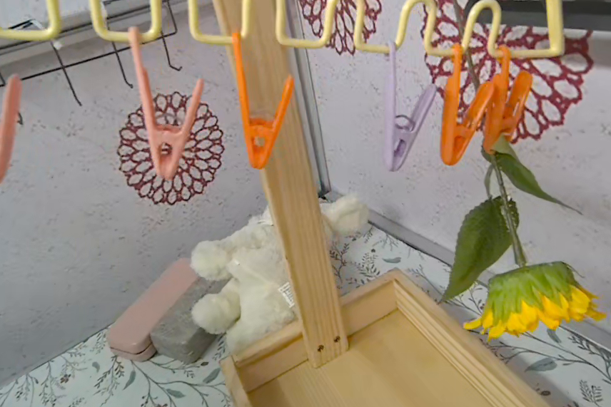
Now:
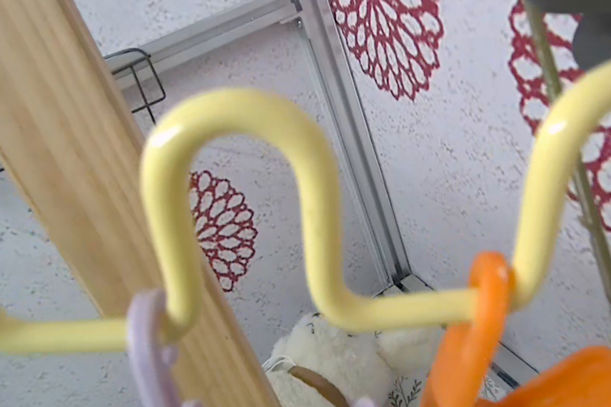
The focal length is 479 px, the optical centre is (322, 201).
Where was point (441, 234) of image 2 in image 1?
[361, 153]
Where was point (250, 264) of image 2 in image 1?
[217, 173]
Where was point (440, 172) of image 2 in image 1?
[366, 106]
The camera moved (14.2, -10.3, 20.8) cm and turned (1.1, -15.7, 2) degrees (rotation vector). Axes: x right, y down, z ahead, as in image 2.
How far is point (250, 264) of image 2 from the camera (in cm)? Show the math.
In image 1: (217, 173)
Lens distortion: small
Without the rotation = (217, 173) rotated by (-1.1, 15.7, -2) degrees = (349, 184)
Disparity in x = 349 - 250 = 99 px
Pixels from centre = 349 - 322 = 27 px
Depth = (focal length × move right - pixels from centre × move ahead) / disparity = (479 × 14.2 - 27 × 20.8) / 99 = (6801.8 - 561.6) / 99 = 6240.2 / 99 = 63.0 cm
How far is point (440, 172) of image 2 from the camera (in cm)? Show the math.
In image 1: (366, 106)
Lens distortion: small, but non-square pixels can throw off triangulation
Estimated depth ≈ 49.2 cm
